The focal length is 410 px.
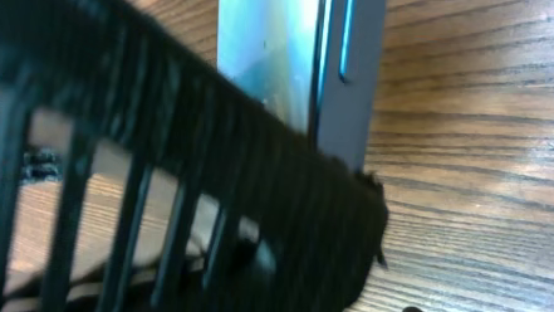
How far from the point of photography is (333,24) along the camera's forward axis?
64 millimetres

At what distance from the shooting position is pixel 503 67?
16.0cm

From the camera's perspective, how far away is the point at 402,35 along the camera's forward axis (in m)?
0.181

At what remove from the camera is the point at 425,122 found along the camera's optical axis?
17.9 cm

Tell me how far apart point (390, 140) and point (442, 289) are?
0.236 feet

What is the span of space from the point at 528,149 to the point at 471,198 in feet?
0.095

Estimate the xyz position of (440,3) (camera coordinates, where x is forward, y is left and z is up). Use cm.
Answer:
(17.1, -6.8, 6.3)

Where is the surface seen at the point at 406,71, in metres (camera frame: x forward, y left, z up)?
(0.182, -0.057, 0.037)

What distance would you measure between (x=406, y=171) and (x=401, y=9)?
71 mm

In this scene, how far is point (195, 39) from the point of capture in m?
0.256

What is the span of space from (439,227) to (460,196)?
1.7cm

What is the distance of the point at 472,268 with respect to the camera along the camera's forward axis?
0.564 ft

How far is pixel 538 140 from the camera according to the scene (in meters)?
0.154

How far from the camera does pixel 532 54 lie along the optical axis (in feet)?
0.504

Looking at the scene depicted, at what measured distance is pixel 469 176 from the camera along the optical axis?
17.0 centimetres

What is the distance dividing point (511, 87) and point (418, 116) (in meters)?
0.037

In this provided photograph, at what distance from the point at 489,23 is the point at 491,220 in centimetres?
7.9

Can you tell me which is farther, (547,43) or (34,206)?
(34,206)

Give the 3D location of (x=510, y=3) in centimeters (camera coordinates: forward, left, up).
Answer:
(15.7, -8.9, 5.8)
